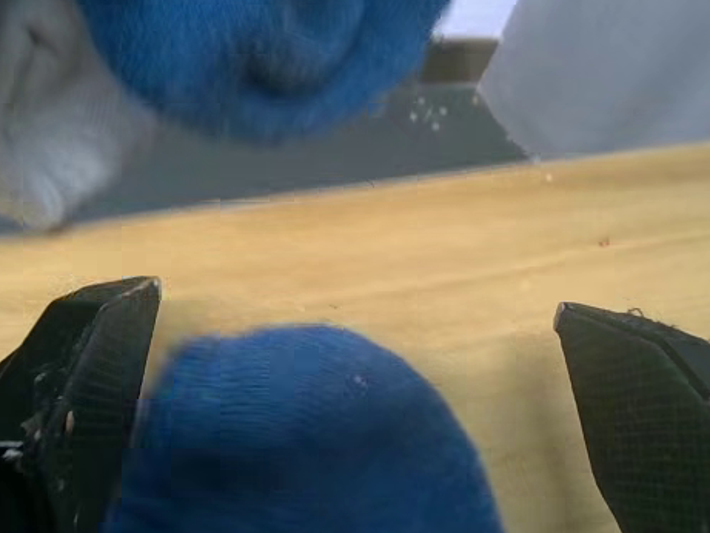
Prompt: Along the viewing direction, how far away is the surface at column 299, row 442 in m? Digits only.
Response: 0.10

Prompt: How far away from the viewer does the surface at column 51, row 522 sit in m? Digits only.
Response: 0.06

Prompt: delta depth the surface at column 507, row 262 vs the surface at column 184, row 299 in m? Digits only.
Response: 0.02

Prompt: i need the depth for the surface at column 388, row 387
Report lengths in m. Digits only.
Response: 0.10

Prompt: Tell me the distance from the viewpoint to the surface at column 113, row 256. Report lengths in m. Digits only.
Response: 0.12

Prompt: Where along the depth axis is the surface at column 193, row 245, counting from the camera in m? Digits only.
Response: 0.12

